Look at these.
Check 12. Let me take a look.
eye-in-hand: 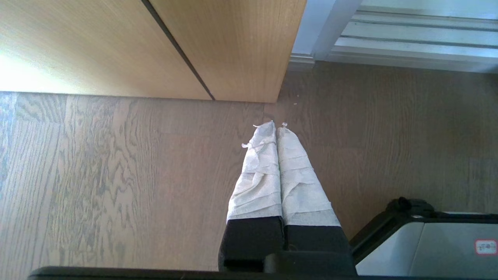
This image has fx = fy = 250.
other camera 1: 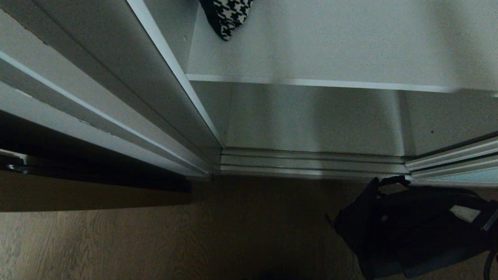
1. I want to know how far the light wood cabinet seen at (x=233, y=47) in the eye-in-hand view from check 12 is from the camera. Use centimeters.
33.7 cm
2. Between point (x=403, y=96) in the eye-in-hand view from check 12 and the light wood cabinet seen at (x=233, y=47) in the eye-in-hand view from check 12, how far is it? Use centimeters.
51.1 cm
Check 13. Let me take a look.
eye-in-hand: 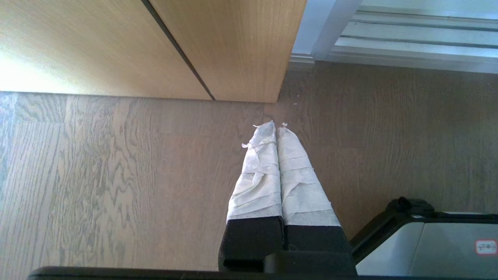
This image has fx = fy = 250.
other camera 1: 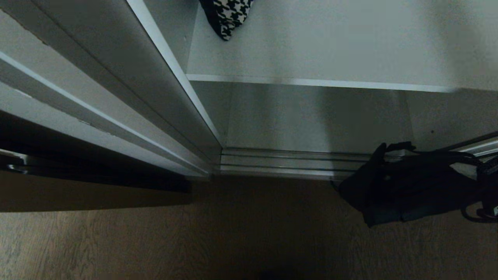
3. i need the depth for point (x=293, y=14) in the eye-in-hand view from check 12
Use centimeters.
25.8 cm
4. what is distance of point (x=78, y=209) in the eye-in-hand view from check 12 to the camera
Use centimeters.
65.3 cm
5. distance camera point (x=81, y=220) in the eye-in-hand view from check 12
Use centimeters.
65.2 cm
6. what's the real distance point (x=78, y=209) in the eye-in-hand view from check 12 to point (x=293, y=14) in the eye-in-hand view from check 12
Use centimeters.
70.1 cm
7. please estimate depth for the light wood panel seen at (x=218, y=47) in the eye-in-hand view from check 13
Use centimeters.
33.9 cm
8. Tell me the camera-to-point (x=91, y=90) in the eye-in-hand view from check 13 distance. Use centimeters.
60.4 cm
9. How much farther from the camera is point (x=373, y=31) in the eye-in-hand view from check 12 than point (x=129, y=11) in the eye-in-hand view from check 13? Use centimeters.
31.7 cm
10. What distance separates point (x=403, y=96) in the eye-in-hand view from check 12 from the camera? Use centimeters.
63.7 cm
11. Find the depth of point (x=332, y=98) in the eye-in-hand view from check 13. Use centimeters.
64.1 cm
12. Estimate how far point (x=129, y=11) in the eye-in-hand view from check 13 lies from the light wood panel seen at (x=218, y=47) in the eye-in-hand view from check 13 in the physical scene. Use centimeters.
11.2 cm
